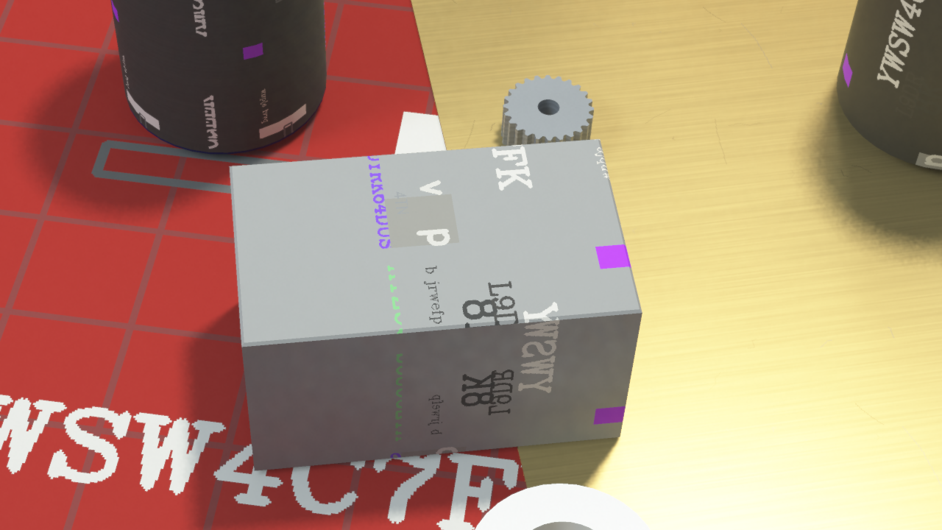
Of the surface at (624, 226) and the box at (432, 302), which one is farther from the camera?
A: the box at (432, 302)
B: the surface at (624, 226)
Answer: B
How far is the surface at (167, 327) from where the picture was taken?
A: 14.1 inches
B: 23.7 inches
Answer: B
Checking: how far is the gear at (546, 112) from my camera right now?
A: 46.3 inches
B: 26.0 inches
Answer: B
